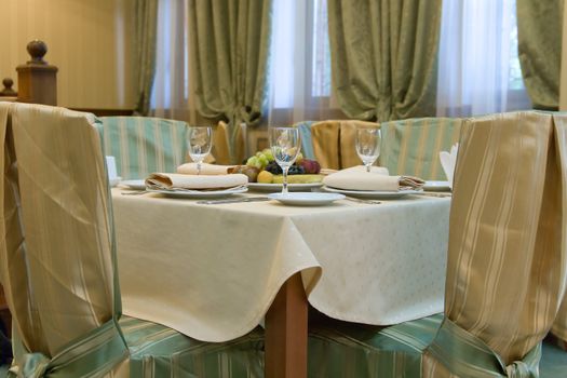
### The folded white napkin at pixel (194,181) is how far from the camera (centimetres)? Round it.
268 centimetres.

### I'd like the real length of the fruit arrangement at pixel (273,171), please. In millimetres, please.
266 millimetres.

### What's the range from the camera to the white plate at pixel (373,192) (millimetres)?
2707 millimetres.

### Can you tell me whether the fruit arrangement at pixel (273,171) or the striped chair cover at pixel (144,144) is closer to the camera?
The fruit arrangement.

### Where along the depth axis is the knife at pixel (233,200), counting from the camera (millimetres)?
2596 millimetres.

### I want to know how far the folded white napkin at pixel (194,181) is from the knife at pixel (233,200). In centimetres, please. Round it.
15 centimetres.

